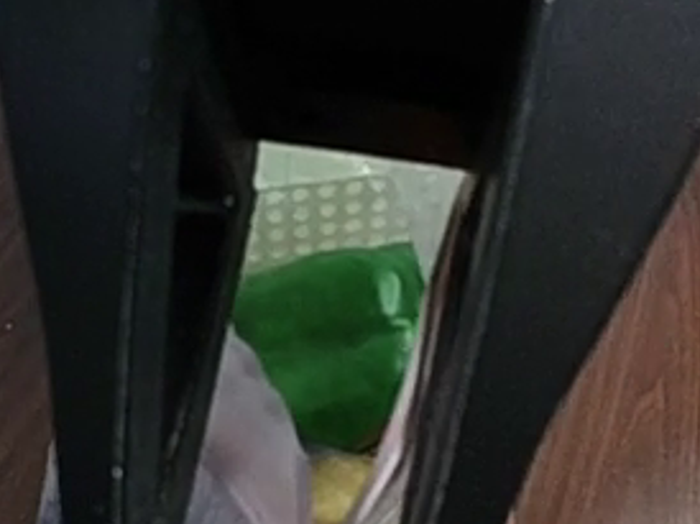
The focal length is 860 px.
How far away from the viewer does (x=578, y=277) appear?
7.3cm

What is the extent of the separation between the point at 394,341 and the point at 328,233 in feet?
0.823

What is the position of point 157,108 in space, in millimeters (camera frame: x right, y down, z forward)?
(-17, -14, 75)

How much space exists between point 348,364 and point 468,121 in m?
0.145

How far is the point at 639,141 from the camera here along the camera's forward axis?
0.231 feet

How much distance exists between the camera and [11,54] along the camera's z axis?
7.2cm

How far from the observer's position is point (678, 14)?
68 mm

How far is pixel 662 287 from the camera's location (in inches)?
20.42

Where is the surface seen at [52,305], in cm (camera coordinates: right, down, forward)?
(-2.7, 0.4, 7.5)

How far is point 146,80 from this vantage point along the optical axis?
0.072 meters

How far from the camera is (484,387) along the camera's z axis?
7.4 cm

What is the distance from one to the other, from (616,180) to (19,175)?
53 millimetres

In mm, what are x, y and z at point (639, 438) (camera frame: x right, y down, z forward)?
(160, 95, 448)

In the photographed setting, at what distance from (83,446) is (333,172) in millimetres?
392

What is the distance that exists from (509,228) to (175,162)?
0.032 metres

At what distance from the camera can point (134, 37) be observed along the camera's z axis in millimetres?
72

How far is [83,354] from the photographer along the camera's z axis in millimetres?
75
